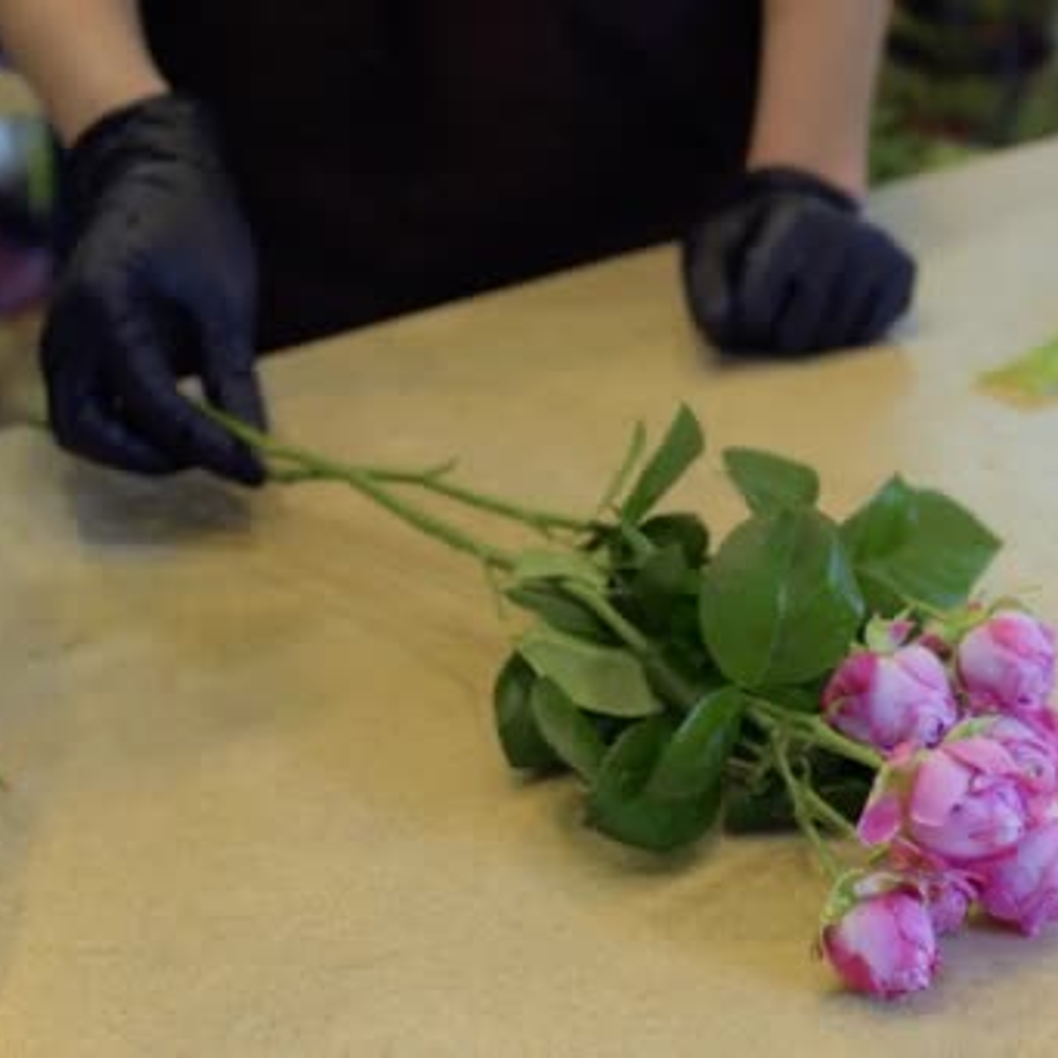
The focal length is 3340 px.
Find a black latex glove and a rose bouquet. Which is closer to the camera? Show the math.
Black latex glove: at (153, 298), depth ≈ 161.6 cm
Rose bouquet: at (778, 688), depth ≈ 129.4 cm
Comparison: 129.4 < 161.6
Closer: rose bouquet
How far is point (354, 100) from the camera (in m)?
2.001
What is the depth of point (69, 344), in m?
1.593
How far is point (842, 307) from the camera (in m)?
1.765
